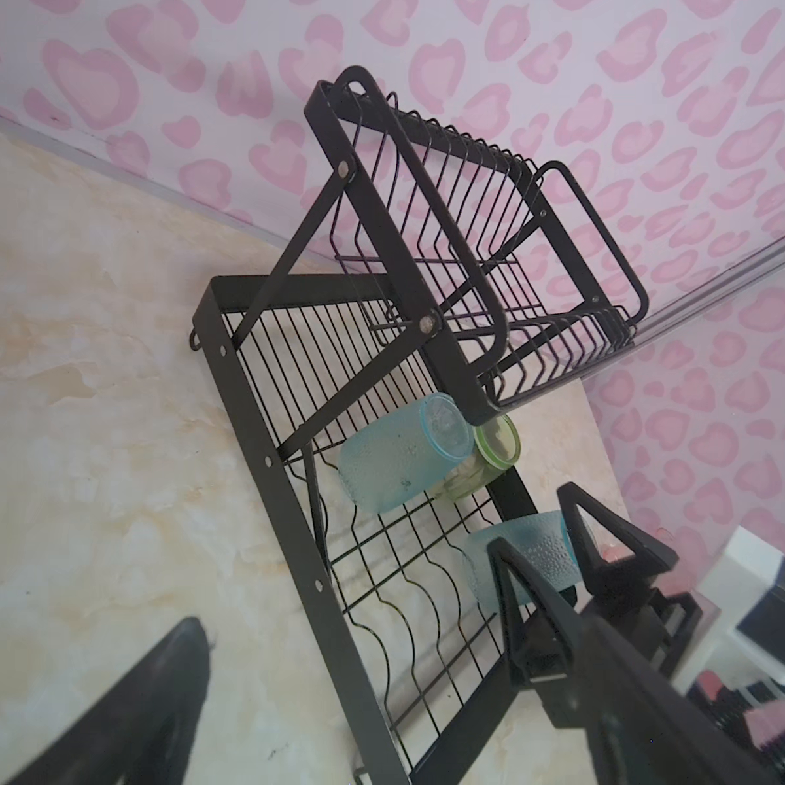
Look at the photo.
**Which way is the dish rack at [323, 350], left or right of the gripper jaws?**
Left

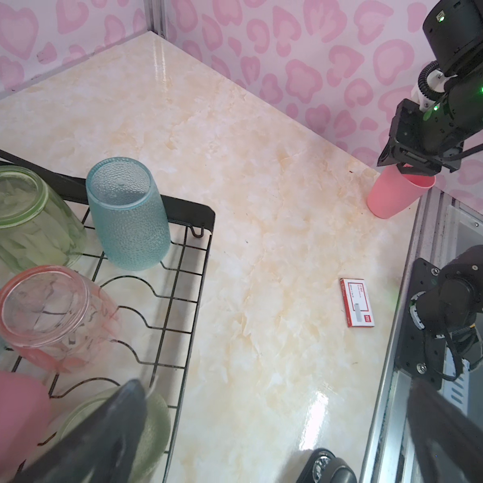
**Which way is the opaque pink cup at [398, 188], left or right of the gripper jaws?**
Right

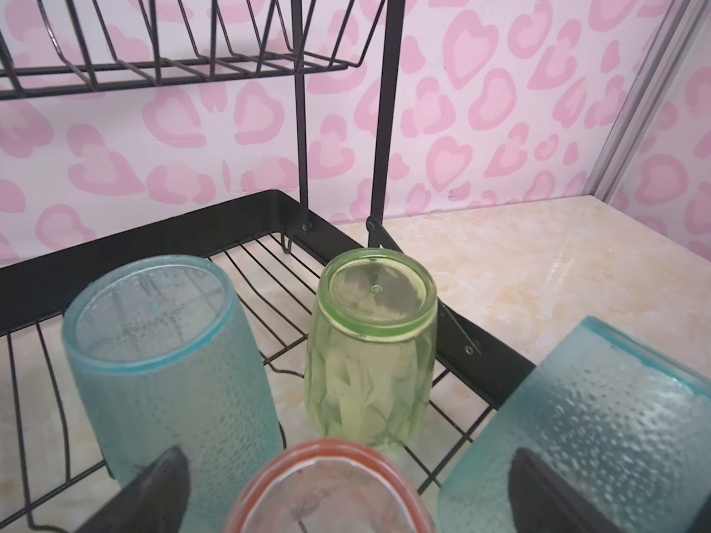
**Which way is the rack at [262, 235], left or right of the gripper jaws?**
Left

